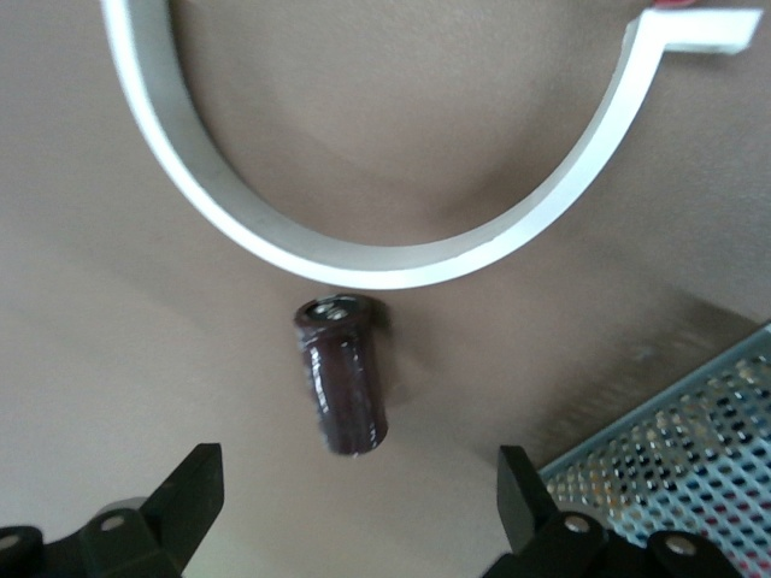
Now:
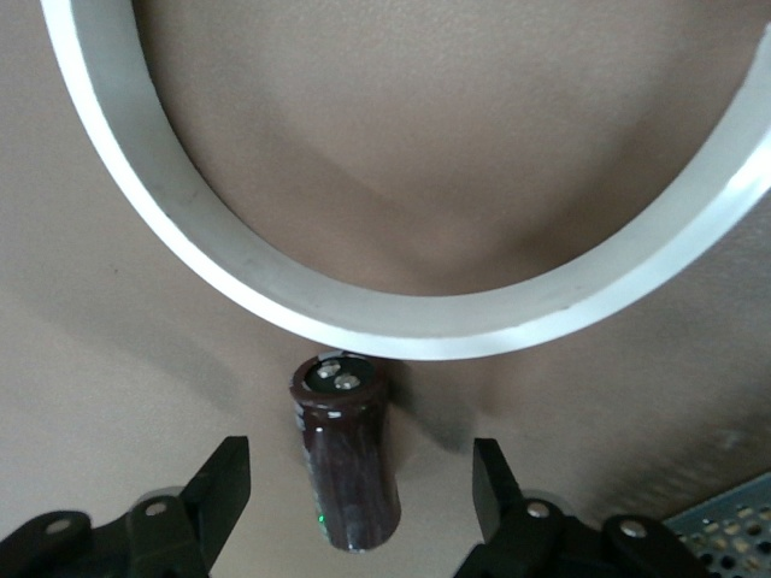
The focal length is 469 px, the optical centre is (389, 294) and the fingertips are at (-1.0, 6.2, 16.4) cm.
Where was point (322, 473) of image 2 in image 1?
[320, 389]
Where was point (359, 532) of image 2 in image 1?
[352, 438]
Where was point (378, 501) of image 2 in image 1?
[367, 413]
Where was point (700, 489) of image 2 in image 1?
[627, 400]
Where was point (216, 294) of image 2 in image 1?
[236, 248]
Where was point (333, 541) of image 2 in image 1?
[330, 446]
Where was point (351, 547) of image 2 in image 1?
[345, 451]
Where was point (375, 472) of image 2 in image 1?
[362, 388]
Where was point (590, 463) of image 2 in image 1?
[539, 382]
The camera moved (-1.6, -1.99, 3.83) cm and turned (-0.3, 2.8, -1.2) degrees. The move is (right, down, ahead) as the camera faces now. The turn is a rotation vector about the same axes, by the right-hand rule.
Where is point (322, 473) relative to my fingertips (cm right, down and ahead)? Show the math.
Same point in image 1: (320, 389)
Lens distortion: small
With the camera's turn undone = (320, 389) rotated by (0.3, -2.8, 1.2) degrees = (295, 386)
Disparity in y = 386 - 473 = -87 px
Pixels from centre = 386 - 294 = 92 px
Depth = (focal length · move down - pixels from centre · move ahead) / disparity = (469 · (-1.99) - 92 · 3.83) / (-87) = (-933.31 - 352.36) / (-87) = -1285.67 / (-87) = 14.8 cm
Right of the camera = (x - centre x) · depth / focal length = (322 - 389) · 14.8 / 469 = -2.1 cm
Down from the camera = (y - centre y) · depth / focal length = (473 - 294) · 14.8 / 469 = 5.6 cm
From the fingertips = (right, down, depth) - fingertips = (-2.1, 5.6, 14.8) - (-1.0, 6.2, 16.4) = (-1.1, -0.6, -1.6) cm
Would the fingertips close on that exact spot? yes
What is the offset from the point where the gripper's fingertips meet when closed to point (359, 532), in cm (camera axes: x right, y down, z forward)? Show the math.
Same point in image 1: (352, 438)
Lens distortion: small
With the camera's turn undone = (352, 438) rotated by (0.3, -2.8, 1.2) degrees = (326, 435)
Disparity in y = 435 - 532 = -97 px
Pixels from centre = 435 - 294 = 141 px
Depth = (focal length · move down - pixels from centre · move ahead) / disparity = (469 · (-1.99) - 141 · 3.83) / (-97) = (-933.31 - 540.03) / (-97) = -1473.34 / (-97) = 15.2 cm
Right of the camera = (x - centre x) · depth / focal length = (359 - 389) · 15.2 / 469 = -1.0 cm
Down from the camera = (y - centre y) · depth / focal length = (532 - 294) · 15.2 / 469 = 7.7 cm
From the fingertips = (right, down, depth) - fingertips = (-1.0, 7.7, 15.2) - (-1.0, 6.2, 16.4) = (0.0, 1.5, -1.2) cm
Would the fingertips close on that exact spot? maybe
